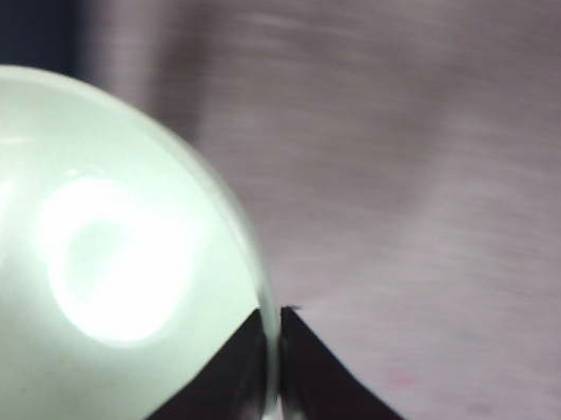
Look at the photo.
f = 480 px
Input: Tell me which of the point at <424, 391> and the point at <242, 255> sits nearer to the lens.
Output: The point at <242, 255>.
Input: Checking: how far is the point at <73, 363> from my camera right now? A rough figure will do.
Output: ~16 centimeters.
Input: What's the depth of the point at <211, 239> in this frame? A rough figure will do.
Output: ~15 centimeters.
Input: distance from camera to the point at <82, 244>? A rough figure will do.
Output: ~16 centimeters.
